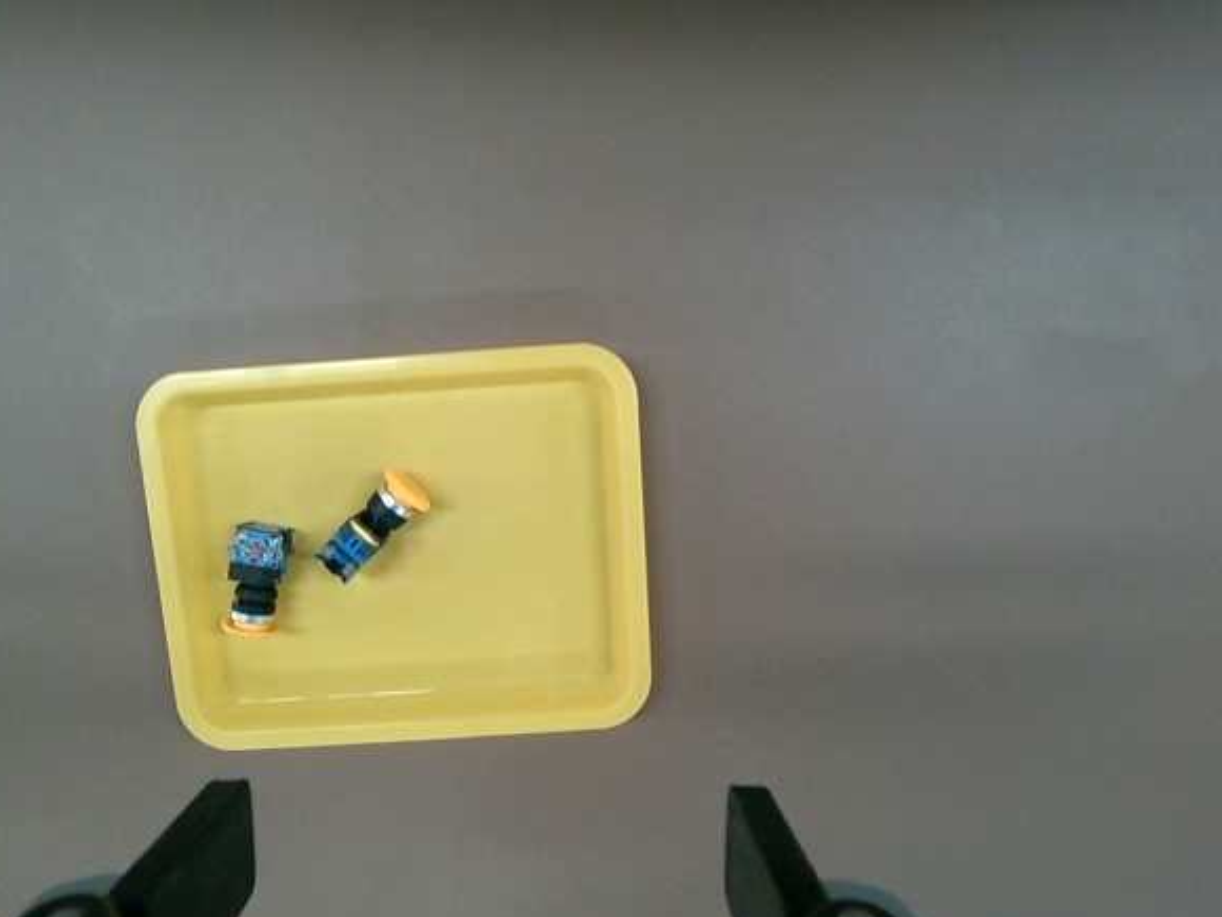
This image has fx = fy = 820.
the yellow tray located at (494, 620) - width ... 33 cm.
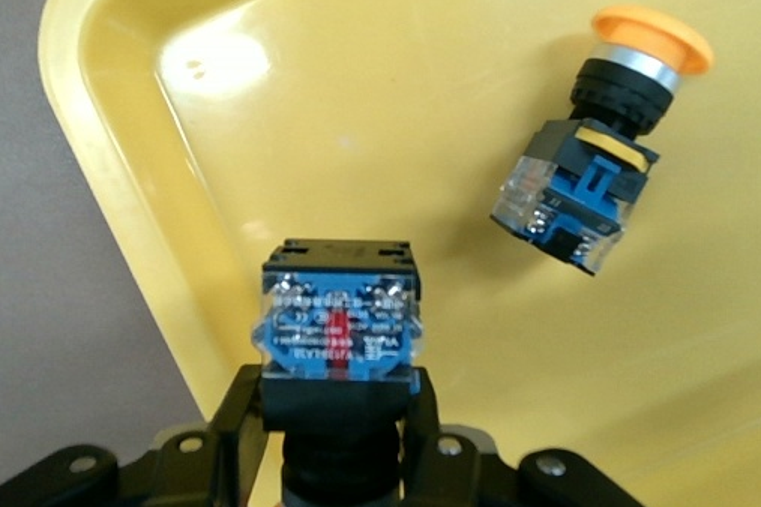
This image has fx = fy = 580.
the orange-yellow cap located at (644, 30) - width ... 1 cm.
